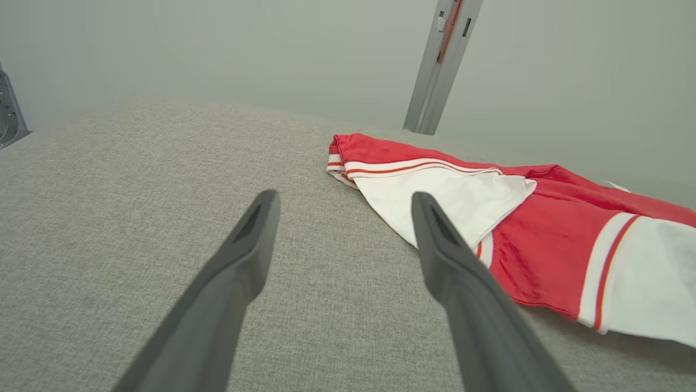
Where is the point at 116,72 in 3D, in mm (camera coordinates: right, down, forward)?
(-533, -285, 715)

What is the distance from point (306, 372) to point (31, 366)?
0.466 feet

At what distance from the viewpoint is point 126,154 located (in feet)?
1.000

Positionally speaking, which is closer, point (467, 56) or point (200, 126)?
point (200, 126)

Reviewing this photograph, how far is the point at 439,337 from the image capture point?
0.686 feet

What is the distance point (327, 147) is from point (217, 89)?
499 millimetres

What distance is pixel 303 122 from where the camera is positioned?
43.4cm

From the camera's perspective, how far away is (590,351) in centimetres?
22.0

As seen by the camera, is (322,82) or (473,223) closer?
(473,223)

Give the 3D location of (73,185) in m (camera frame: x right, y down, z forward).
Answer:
(-0.229, -0.009, 0.261)

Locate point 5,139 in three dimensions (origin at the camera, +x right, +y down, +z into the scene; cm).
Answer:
(-85.5, -13.9, 75.0)

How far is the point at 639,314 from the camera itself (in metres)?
0.210

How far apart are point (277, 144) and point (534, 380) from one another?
337 mm

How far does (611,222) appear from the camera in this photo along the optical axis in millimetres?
260

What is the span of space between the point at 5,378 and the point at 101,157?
204mm

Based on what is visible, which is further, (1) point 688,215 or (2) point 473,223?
(1) point 688,215

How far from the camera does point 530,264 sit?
242 mm

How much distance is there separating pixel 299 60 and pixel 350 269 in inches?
23.35

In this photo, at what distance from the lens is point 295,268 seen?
0.230m

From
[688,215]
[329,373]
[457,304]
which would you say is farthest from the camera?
[688,215]

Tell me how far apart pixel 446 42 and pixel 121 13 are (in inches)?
26.95

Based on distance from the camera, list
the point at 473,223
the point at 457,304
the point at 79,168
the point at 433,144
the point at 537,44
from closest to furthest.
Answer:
the point at 457,304, the point at 473,223, the point at 79,168, the point at 433,144, the point at 537,44

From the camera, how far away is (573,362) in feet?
0.695
